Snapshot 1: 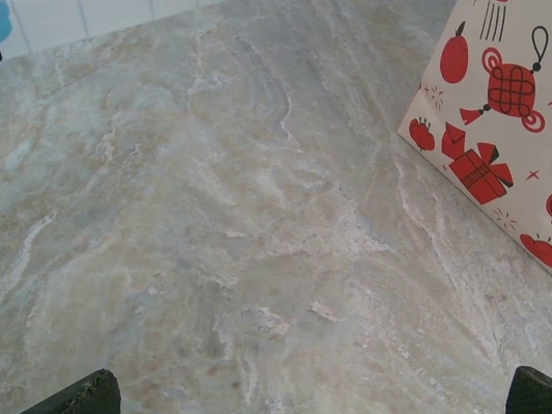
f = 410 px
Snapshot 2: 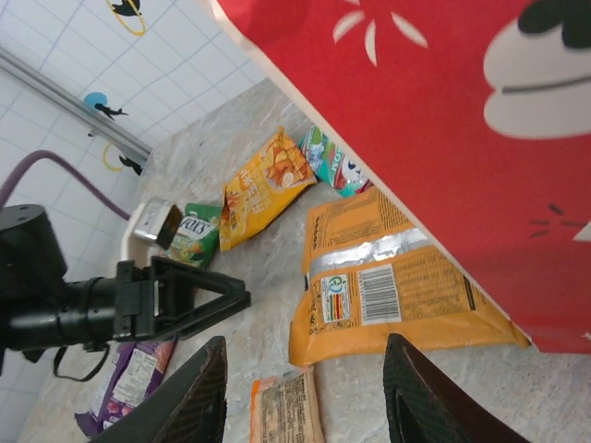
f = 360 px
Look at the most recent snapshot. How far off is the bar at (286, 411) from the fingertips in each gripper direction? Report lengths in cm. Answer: 1.4 to the left, then 19.4 down, then 12.6 forward
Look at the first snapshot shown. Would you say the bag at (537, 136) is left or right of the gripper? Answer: right
